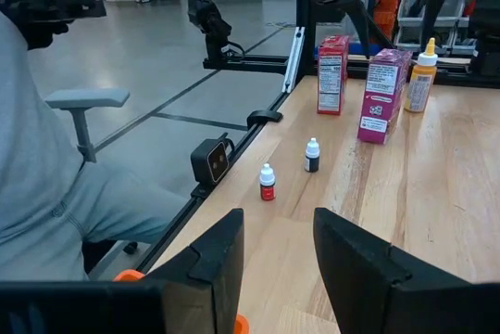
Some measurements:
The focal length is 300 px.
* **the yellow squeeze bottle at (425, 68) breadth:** 1.4 inches.
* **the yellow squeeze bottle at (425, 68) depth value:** 19.0 inches.
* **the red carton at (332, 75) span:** 5.0 inches.
